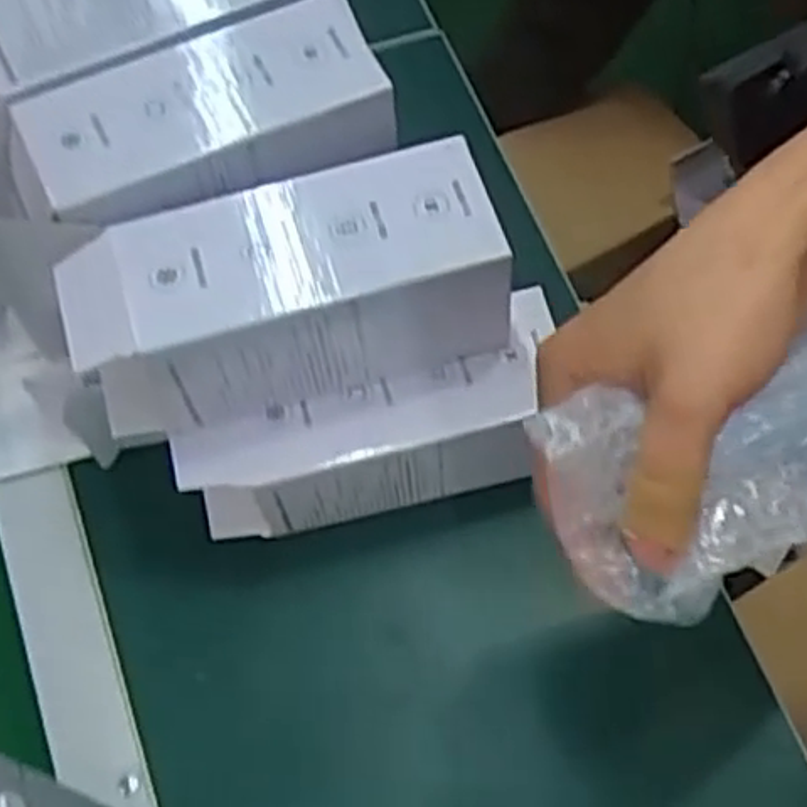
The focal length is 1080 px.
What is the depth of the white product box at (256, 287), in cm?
48.2
